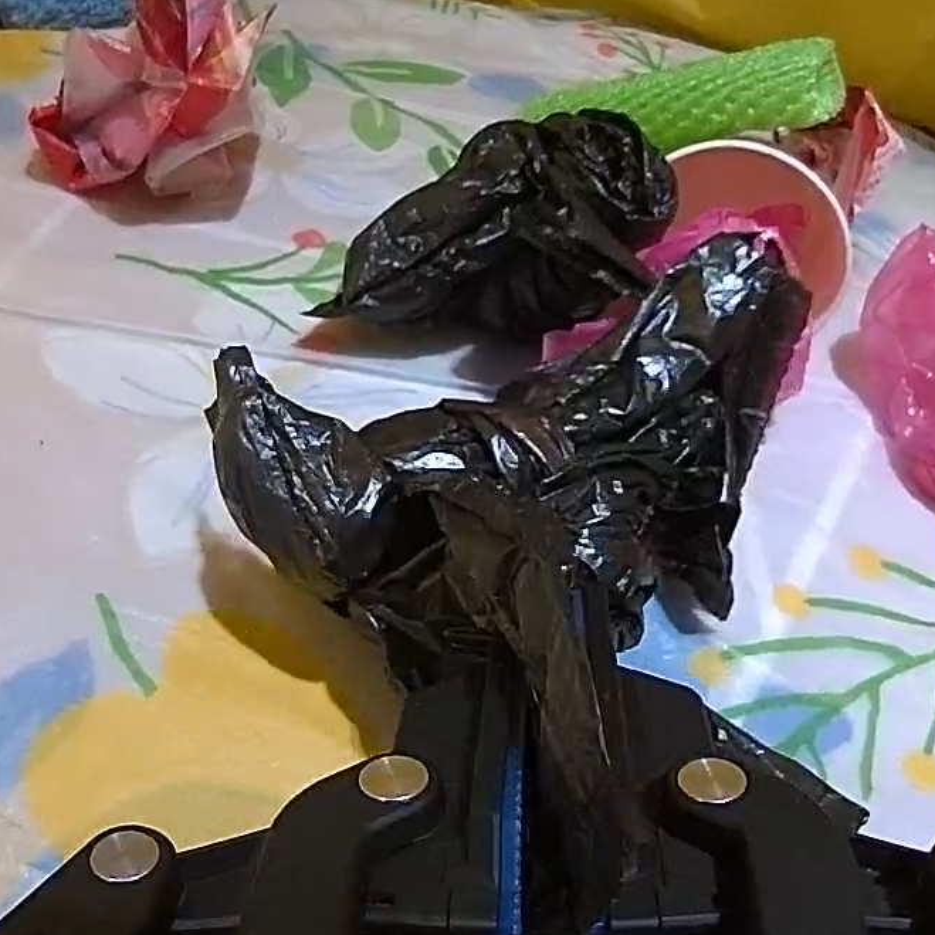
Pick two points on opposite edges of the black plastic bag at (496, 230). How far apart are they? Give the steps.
Real size ~ 5.9 cm
Edge pixels: (485, 331), (509, 122)
Apparent size = sqrt((509 - 485)**2 + (331 - 122)**2) = 210 px
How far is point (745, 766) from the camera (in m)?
0.079
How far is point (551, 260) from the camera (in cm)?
20.3
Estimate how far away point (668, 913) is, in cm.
6.6
